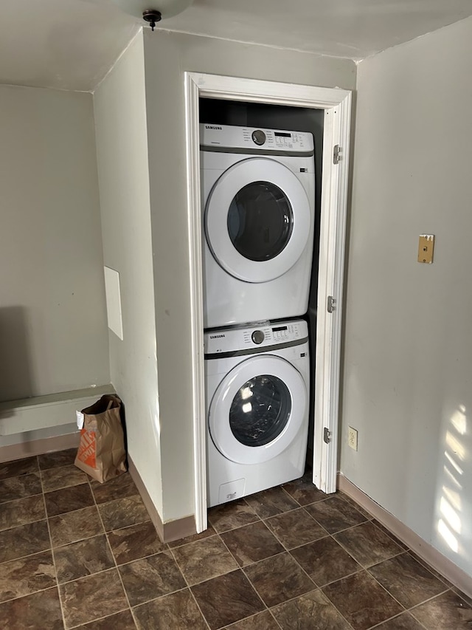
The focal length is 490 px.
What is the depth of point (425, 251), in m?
1.853
